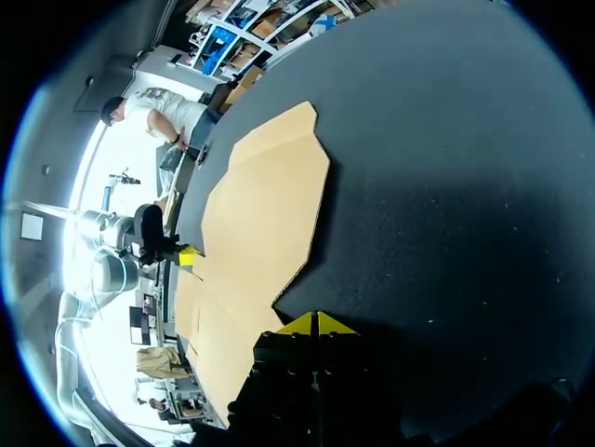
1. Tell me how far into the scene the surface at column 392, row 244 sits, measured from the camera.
8.6 centimeters
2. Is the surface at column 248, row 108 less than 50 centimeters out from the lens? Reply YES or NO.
YES
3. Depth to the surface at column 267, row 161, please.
18.5 centimeters
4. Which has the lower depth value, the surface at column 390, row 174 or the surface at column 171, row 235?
the surface at column 390, row 174
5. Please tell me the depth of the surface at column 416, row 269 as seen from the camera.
7.6 centimeters
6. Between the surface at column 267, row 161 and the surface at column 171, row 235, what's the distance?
129.9 centimeters
